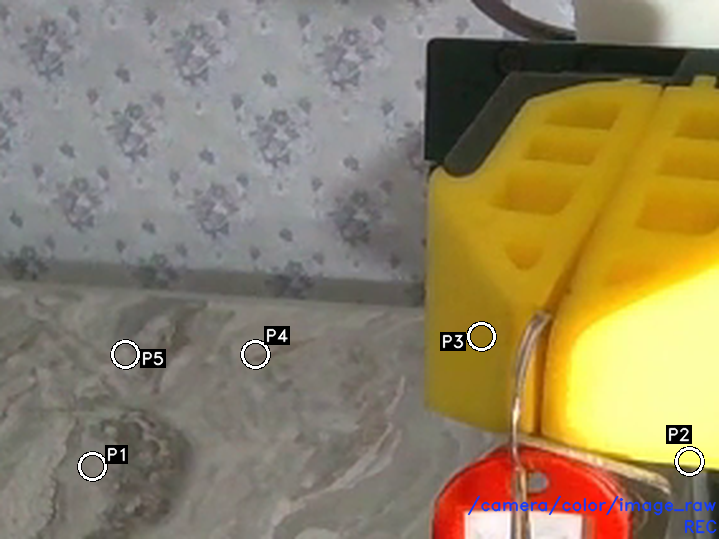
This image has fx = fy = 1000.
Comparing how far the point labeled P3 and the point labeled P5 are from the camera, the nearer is the point labeled P3.
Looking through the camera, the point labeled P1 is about 60.8 cm away.
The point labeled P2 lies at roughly 11.1 cm from the camera.
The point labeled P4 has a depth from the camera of 69.6 cm.
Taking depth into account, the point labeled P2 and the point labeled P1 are 54.0 cm apart.
